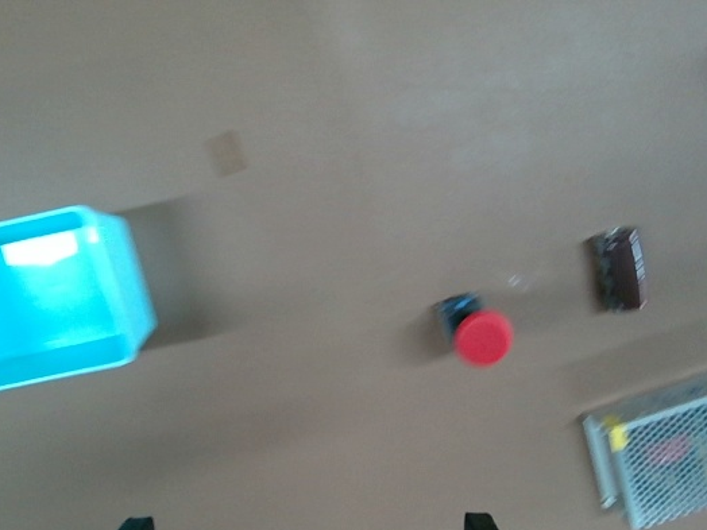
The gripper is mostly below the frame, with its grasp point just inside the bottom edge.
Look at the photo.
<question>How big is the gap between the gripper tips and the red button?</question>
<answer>Something like 22.0 centimeters.</answer>
